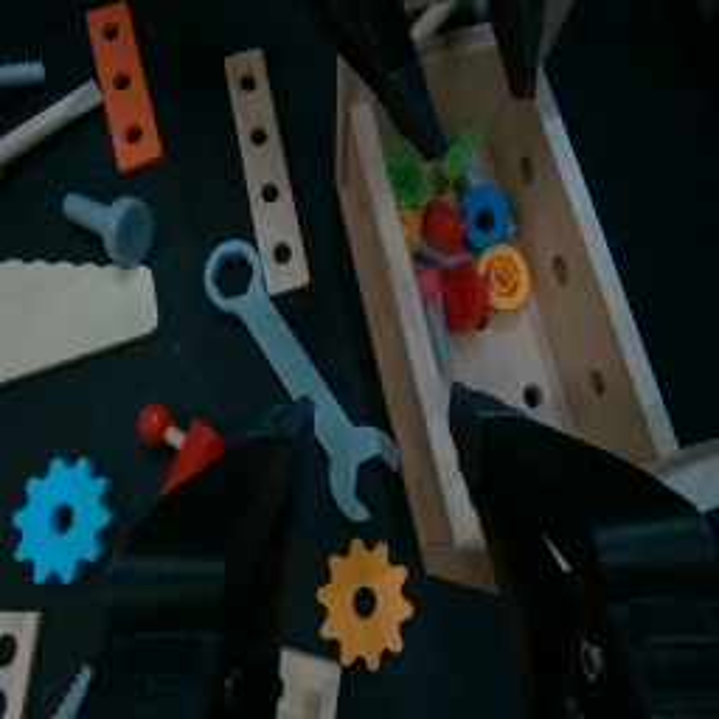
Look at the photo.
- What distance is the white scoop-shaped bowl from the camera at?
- I can't spot any white scoop-shaped bowl.
- Compute the depth of the yellow gear in camera coordinates.
- 24 centimeters from the camera.
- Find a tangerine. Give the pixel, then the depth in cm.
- I don't see any tangerine in this image.
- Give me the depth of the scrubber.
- I don't see the scrubber anywhere in the frame.
- Does this frame include the blue wrench?
- Yes
